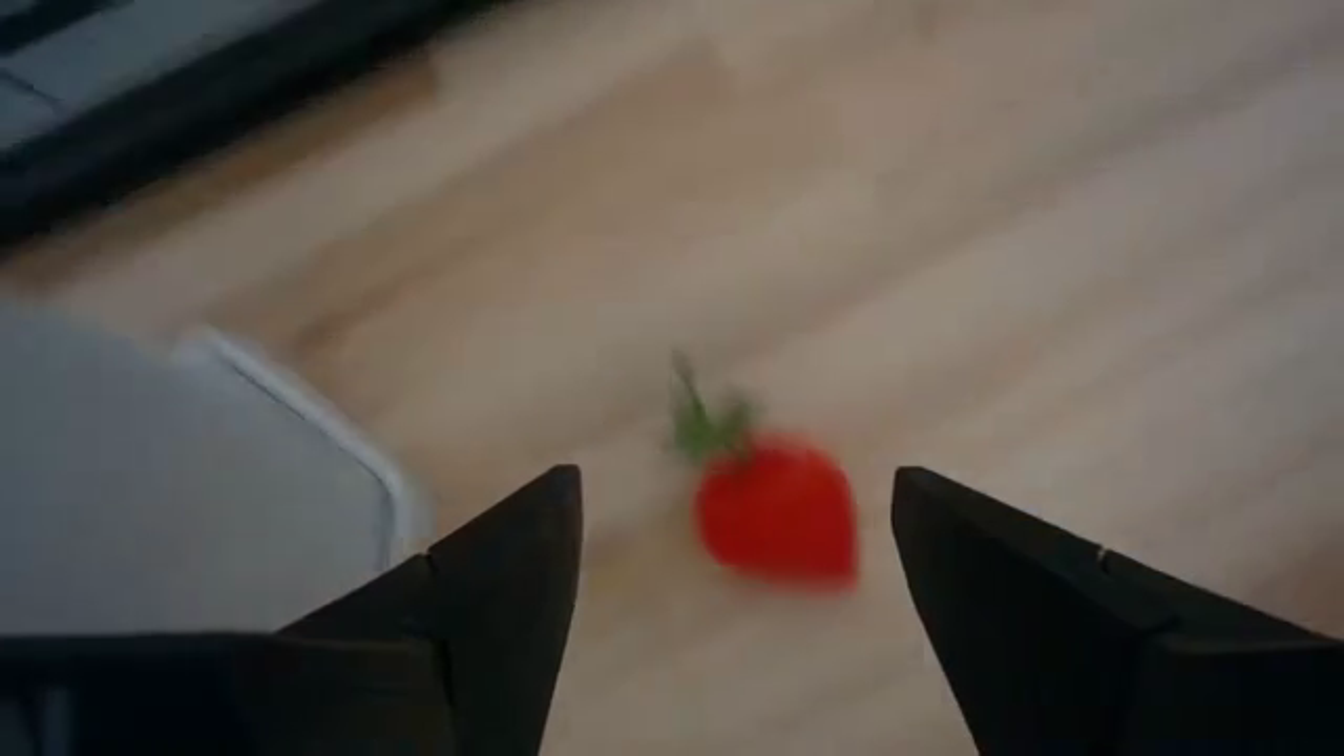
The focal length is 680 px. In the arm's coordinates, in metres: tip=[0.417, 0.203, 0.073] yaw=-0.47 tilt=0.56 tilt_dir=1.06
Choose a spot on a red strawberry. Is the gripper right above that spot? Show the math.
Red strawberry: pixel (778, 511)
Going straight down, the gripper lands at: (717, 510)
Error right in the picture ≈ 0.014 m
Error up in the picture ≈ 0.001 m
Picture right, in the arm's axes = (cos(yaw), sin(yaw)) = (cos(-0.47), sin(-0.47)) = (0.892, -0.453)
Picture up, in the arm's axes = (-sin(yaw), cos(yaw)) = (0.453, 0.892)
Move = error right × picture right + error up × picture up = 0.014 × (0.892, -0.453) + 0.001 × (0.453, 0.892) = (0.013, -0.005) m
Goal = tip + move = (0.417, 0.203) + (0.013, -0.005) = (0.430, 0.198) m
Length of the move = √(0.013² + (-0.005)²) = 0.014 m
Lined up (within 0.02 m)? 0.014 < 0.02, so yes
